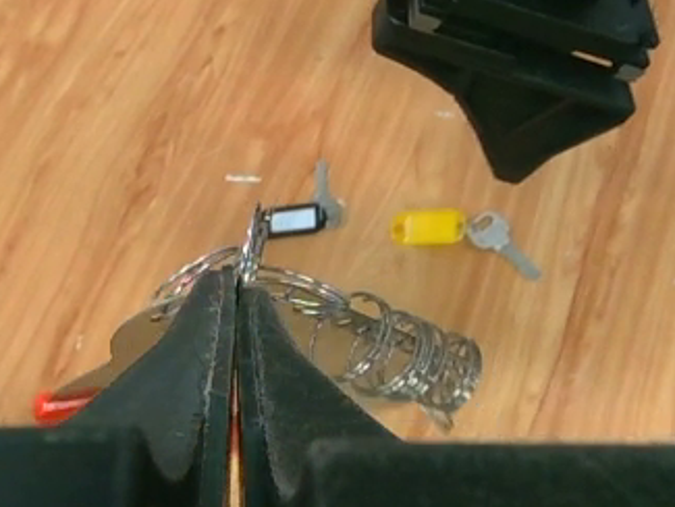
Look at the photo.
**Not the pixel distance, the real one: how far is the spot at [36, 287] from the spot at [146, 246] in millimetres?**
It comes to 85 mm.

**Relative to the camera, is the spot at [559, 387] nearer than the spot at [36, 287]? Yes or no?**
yes

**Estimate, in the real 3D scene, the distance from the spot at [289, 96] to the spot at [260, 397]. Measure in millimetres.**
Around 506 mm.

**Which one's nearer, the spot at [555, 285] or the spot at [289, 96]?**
The spot at [555, 285] is closer.

